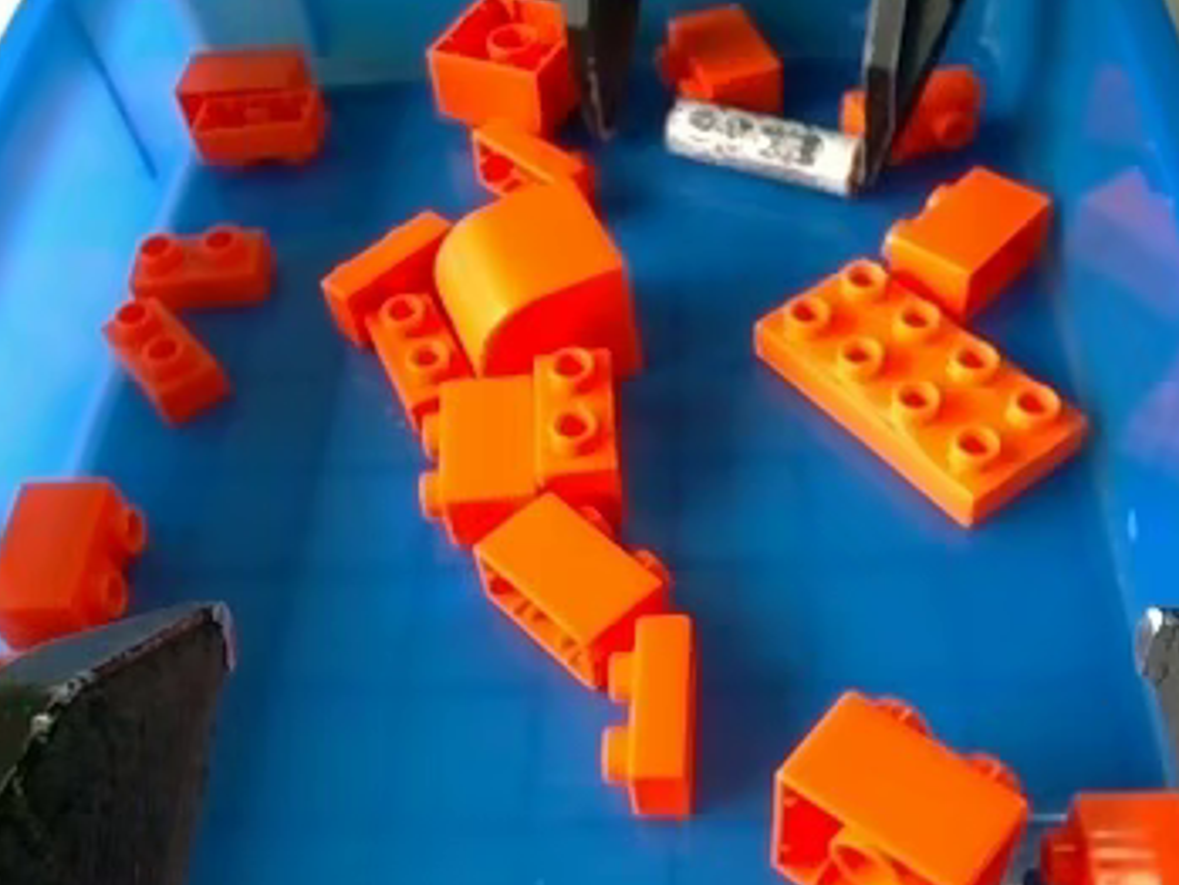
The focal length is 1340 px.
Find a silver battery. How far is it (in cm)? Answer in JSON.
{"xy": [744, 140], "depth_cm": 29.8}
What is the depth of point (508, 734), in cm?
22.7
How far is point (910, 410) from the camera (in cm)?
24.4
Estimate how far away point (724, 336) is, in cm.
27.7
